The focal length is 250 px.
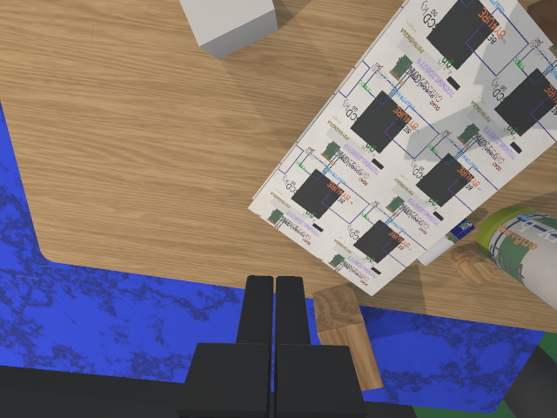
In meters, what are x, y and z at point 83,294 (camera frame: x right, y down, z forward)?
(-0.213, 0.093, 0.269)

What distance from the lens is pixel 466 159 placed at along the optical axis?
6.76 inches

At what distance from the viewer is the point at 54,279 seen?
0.26 metres

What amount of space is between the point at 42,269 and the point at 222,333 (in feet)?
0.66

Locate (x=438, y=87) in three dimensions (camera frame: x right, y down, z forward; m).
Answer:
(0.101, -0.077, 0.156)

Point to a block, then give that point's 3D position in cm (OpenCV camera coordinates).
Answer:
(346, 330), at (5.6, 9.9, 20.1)

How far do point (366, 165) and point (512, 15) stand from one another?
0.367ft

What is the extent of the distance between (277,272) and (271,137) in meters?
0.13

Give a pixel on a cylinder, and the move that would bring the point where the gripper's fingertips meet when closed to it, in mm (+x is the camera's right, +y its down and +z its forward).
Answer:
(470, 265), offset (158, 7, 83)

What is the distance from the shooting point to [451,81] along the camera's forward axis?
0.15m

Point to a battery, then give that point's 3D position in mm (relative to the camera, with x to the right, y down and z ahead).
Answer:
(446, 241), at (141, 27, 207)

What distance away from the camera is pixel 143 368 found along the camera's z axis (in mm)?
310

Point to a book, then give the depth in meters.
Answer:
(416,137), 0.168 meters

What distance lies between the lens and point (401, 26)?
5.72 inches

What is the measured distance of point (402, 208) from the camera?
7.37 inches

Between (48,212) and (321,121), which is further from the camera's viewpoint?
(48,212)

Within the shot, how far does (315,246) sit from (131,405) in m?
0.53

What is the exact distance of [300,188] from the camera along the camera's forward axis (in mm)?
185

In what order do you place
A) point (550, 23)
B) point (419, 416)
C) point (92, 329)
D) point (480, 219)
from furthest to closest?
point (419, 416), point (92, 329), point (480, 219), point (550, 23)

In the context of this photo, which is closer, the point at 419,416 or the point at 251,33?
the point at 251,33

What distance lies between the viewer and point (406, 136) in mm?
168
